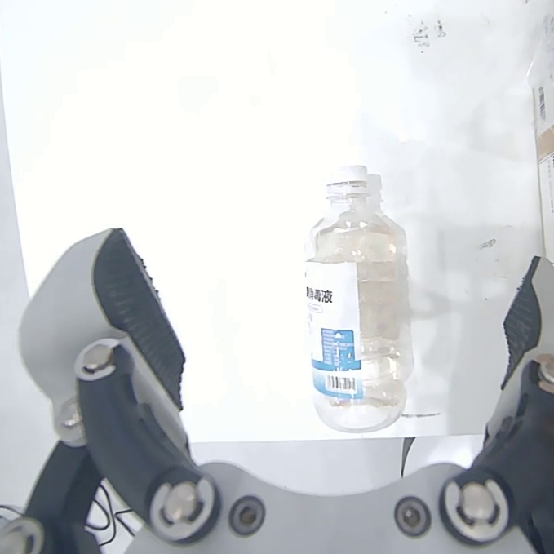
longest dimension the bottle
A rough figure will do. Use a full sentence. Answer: At full length, the bottle measures close to 7 inches.
